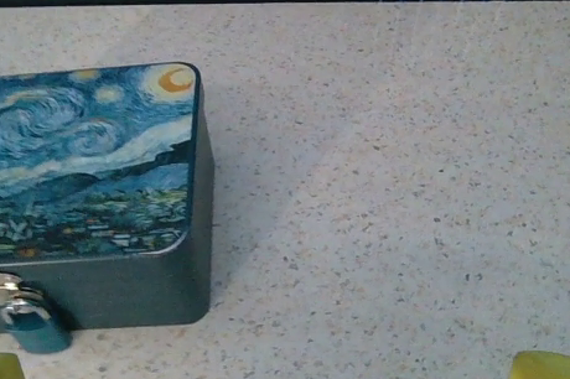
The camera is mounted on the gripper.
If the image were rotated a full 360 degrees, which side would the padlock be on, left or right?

left

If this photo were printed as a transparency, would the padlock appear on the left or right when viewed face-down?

right

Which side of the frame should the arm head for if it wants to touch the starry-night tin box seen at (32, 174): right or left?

left

